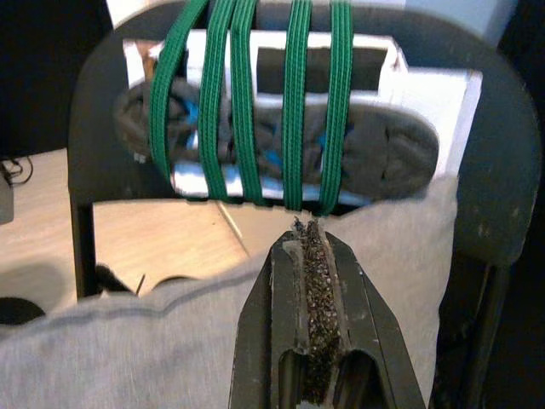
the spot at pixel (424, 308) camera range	8.6 inches
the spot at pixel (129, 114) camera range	10.2 inches
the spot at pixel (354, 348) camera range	2.6 inches
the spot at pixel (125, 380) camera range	6.7 inches
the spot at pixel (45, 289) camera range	33.8 inches
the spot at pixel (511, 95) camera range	9.3 inches
